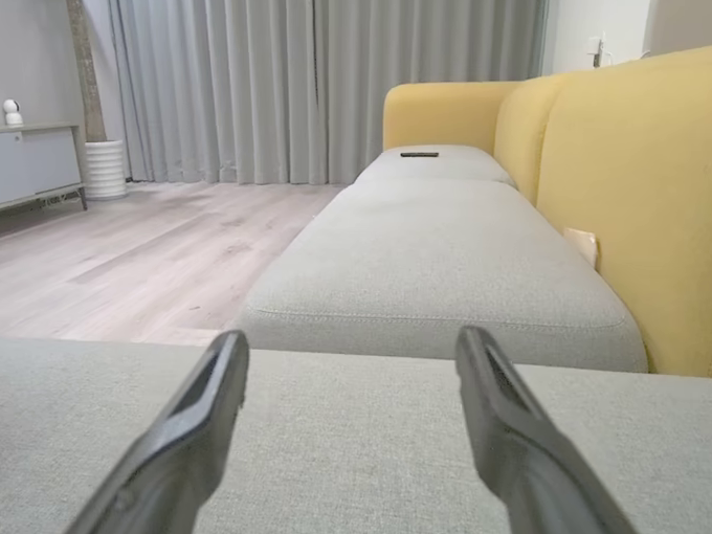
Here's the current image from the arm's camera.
[request] how far is it the point at x=550, y=21 to the point at x=71, y=396
Answer in m.
[reply] 3.50 m
[request] Guess how far the point at x=506, y=247 is from the lens. Answer in m.
[reply] 0.86 m
[request] How far from the camera would you say the point at x=71, y=396 is? Answer in m.
[reply] 0.40 m
